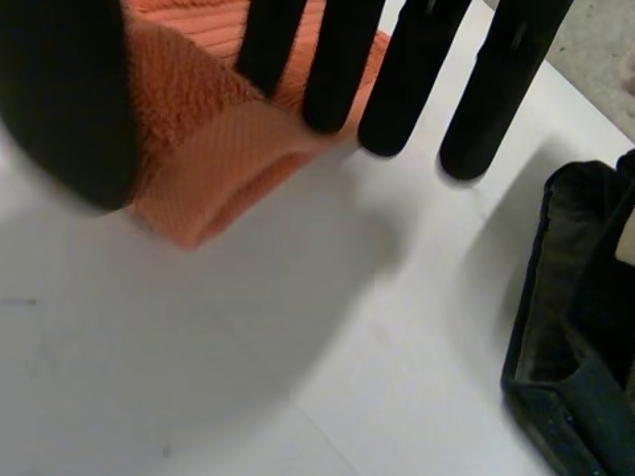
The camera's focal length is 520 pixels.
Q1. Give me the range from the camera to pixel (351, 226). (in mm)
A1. 176 millimetres.

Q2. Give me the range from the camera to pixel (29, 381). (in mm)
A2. 94 millimetres.

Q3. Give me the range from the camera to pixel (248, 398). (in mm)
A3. 118 millimetres.

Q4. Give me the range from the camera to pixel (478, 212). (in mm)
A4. 237 millimetres.

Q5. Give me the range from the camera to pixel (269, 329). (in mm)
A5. 132 millimetres.

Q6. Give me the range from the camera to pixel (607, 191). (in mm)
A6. 270 millimetres.

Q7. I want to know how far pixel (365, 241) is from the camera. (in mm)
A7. 177 millimetres.

